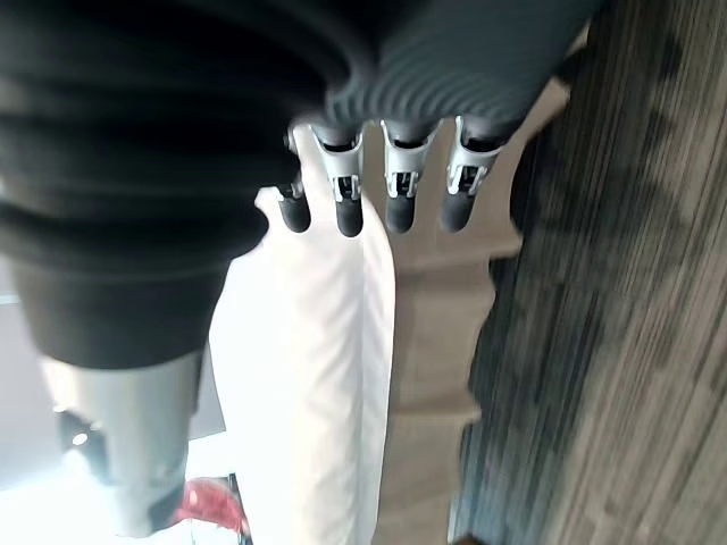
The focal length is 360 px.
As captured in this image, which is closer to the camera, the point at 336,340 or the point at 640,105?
the point at 336,340

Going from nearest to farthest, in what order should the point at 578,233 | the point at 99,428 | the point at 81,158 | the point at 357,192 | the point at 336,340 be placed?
the point at 81,158, the point at 99,428, the point at 357,192, the point at 336,340, the point at 578,233

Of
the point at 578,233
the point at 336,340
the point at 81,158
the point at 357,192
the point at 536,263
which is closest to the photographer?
the point at 81,158

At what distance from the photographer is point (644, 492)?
24.26 inches

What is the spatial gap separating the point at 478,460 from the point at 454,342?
596 millimetres

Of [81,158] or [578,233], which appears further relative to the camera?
[578,233]

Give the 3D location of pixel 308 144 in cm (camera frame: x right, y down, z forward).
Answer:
(-3.6, -13.2, 32.3)

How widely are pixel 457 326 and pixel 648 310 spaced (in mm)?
327

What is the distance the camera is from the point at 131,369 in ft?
0.24

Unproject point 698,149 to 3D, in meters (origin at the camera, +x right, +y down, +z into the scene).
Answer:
(0.486, -0.197, 0.494)

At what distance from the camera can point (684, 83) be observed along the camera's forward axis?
1.622 ft

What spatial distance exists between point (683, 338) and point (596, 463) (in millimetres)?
294

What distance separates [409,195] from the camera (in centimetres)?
16.0

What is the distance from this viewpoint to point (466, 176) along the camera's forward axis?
13.4 centimetres

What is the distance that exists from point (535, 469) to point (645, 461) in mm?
240

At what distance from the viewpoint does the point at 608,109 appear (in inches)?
22.96

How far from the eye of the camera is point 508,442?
85.8 centimetres

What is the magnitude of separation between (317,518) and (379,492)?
0.352 feet

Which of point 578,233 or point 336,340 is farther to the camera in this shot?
point 578,233

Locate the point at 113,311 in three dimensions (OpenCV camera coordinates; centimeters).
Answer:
(-4.3, 0.4, 6.5)

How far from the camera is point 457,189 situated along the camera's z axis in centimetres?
14.2

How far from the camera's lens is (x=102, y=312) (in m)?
0.07

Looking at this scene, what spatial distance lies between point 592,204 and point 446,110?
2.234 feet
